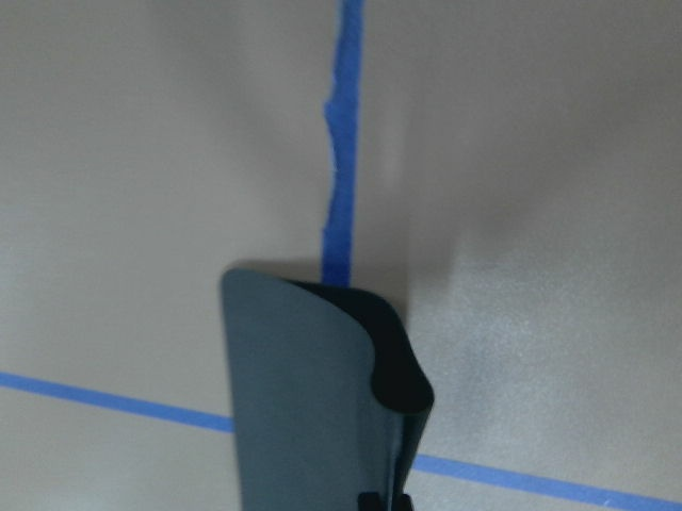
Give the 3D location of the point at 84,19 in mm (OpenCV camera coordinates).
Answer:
(-84, -77, 161)

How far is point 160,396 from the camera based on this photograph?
0.798 feet

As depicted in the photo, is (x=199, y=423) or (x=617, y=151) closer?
(x=617, y=151)

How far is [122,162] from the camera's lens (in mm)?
184

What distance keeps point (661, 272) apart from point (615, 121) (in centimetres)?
5.3

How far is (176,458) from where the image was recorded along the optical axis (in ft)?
0.867

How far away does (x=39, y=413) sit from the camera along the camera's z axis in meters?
0.274

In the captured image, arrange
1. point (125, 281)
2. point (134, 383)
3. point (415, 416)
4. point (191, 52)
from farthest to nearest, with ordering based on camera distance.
point (134, 383) → point (125, 281) → point (191, 52) → point (415, 416)

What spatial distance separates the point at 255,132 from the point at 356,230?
0.158 feet

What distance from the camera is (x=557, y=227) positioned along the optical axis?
0.157m

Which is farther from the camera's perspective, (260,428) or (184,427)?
(184,427)

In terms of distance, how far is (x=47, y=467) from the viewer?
300 millimetres

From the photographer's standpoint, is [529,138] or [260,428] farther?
[260,428]

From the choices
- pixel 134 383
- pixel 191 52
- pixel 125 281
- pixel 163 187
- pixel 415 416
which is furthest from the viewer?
pixel 134 383

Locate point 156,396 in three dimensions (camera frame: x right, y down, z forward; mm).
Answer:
(-92, 71, 244)

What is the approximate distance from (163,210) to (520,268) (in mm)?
133

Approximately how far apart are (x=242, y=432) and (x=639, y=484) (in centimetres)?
17.3

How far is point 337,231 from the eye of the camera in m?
0.176

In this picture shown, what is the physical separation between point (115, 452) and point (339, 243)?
0.196m

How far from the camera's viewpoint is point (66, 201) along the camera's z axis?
19.9 cm

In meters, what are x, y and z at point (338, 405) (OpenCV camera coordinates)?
(-0.001, 0.062, 0.202)

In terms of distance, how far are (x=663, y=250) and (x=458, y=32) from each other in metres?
0.092

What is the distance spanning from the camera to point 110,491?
296mm
